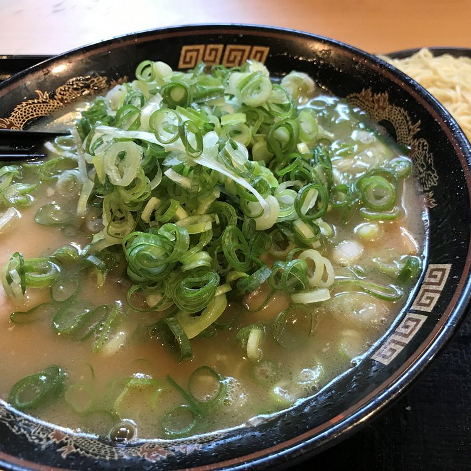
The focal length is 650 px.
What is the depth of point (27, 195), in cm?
25.0
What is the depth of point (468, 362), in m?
0.236
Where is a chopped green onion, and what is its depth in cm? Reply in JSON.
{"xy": [37, 388], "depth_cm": 19.8}
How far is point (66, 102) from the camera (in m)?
0.281
